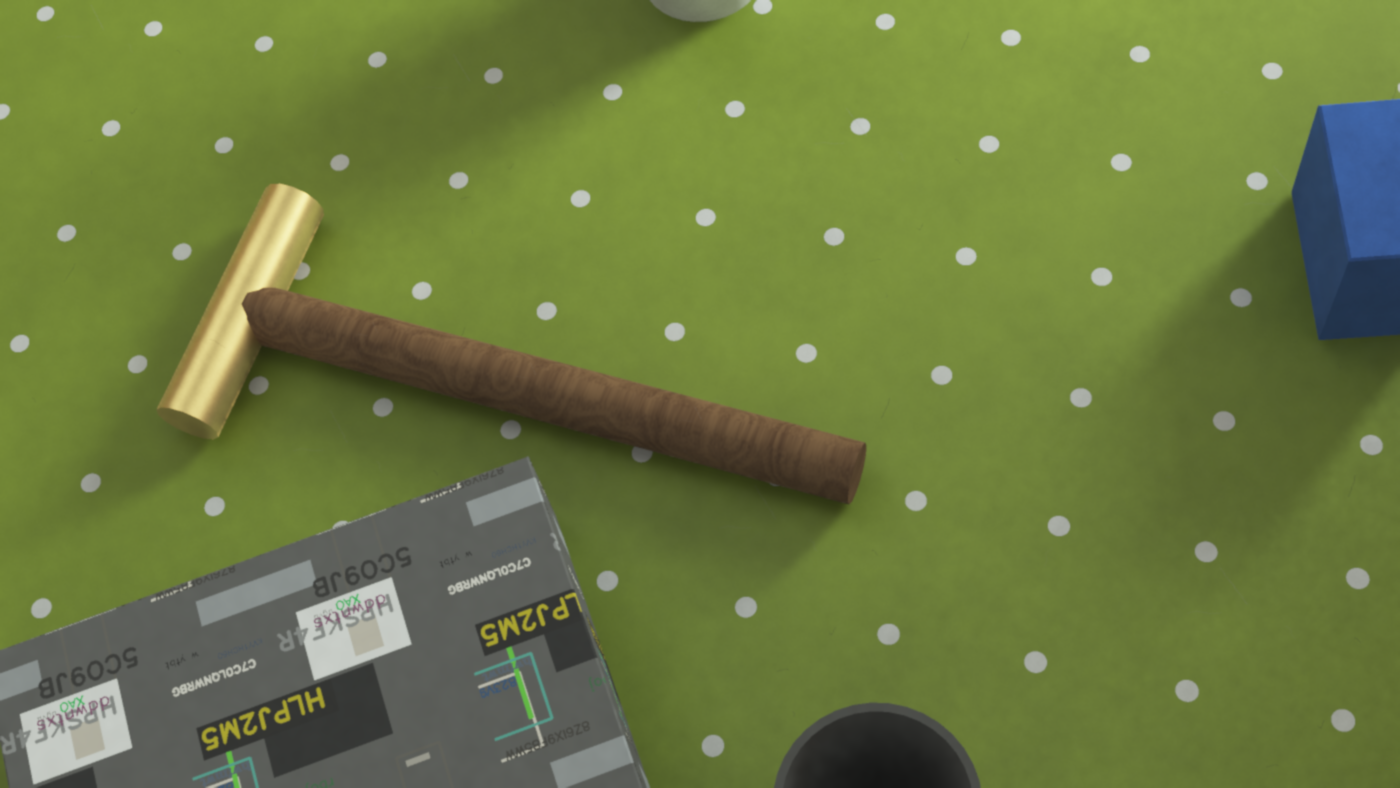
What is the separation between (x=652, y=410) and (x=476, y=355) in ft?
0.253

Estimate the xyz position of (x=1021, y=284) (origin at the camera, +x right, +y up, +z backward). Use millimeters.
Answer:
(132, 45, -800)

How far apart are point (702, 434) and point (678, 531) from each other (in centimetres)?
4.1

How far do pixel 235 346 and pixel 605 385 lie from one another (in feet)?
0.516

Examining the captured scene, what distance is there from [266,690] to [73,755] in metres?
0.072

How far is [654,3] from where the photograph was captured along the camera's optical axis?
878 mm

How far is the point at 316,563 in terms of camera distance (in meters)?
0.713

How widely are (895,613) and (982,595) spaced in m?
0.034

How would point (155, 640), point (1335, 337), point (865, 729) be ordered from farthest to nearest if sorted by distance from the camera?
point (1335, 337), point (155, 640), point (865, 729)

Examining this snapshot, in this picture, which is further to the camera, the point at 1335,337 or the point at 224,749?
the point at 1335,337

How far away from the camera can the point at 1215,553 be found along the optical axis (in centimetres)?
74.0

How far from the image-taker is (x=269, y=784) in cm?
67.8

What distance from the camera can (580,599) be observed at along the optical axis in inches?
28.36

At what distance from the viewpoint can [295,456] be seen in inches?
31.55

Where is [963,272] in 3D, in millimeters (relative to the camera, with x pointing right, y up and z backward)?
(109, 50, -805)

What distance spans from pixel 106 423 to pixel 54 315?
0.061 metres

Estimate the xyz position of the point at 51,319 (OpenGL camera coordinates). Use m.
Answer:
(-0.281, 0.032, -0.844)

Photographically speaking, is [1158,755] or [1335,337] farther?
[1335,337]

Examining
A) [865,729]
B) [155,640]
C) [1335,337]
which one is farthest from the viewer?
[1335,337]

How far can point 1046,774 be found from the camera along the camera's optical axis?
2.332 ft

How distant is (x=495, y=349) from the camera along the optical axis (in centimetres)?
78.7

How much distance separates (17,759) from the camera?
69.2cm

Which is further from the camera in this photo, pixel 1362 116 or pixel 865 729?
pixel 1362 116
